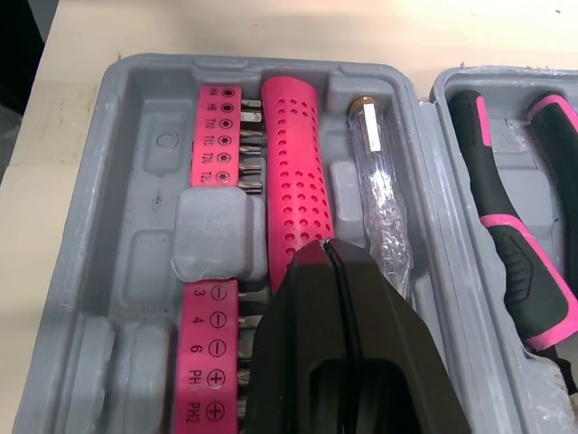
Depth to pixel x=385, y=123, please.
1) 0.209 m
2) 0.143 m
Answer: 2)
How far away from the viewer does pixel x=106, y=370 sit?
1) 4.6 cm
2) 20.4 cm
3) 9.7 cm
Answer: 3)
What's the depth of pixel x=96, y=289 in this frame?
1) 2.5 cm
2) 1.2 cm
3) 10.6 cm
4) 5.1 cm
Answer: 3)
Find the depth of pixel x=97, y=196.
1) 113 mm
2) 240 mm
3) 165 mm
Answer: 1)
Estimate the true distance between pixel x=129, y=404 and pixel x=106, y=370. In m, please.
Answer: 0.011 m
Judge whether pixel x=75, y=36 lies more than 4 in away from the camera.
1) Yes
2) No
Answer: 1)
